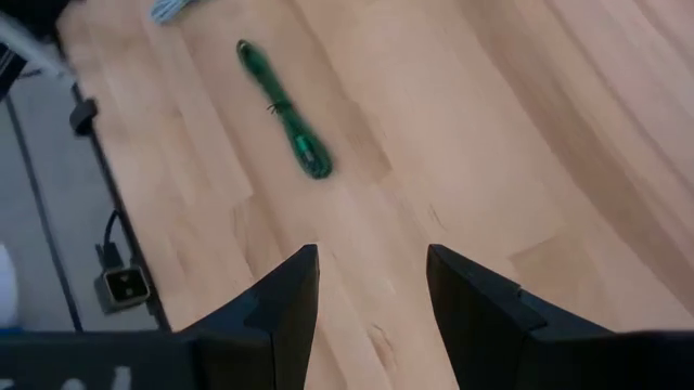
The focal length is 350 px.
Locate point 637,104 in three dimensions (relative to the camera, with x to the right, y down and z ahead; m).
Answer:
(0.194, -0.063, 0.234)

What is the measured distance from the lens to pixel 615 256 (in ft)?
0.79

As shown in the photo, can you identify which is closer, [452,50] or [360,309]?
[452,50]

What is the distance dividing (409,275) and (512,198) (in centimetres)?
10.3

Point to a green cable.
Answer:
[284, 108]

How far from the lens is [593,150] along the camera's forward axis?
24.4cm

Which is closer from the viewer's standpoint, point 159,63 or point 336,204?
point 336,204

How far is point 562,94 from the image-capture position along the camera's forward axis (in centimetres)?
25.2

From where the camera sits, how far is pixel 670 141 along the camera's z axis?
0.23 metres

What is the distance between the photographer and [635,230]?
9.23 inches

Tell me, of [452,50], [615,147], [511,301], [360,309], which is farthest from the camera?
[360,309]

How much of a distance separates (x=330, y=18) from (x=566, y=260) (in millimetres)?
285

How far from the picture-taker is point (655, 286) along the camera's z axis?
9.07 inches

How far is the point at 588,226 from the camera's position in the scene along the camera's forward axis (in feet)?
0.81

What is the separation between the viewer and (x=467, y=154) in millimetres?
280

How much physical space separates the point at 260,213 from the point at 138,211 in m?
0.20

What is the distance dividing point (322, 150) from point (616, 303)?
0.25 metres

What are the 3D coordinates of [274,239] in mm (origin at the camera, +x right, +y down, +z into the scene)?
(-72, 42, 360)
